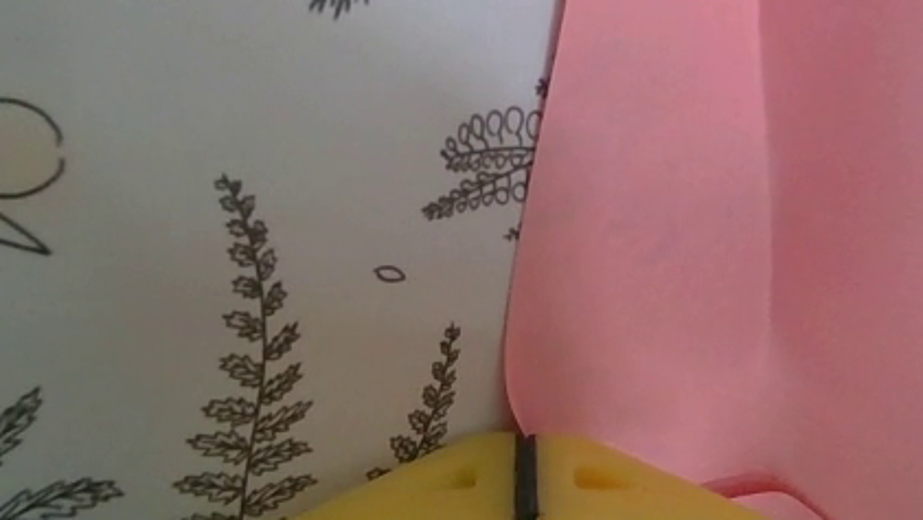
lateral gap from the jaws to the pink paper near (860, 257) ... right 3.8 cm
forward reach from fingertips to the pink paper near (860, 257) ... 1.4 cm
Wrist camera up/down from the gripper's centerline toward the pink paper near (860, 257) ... up
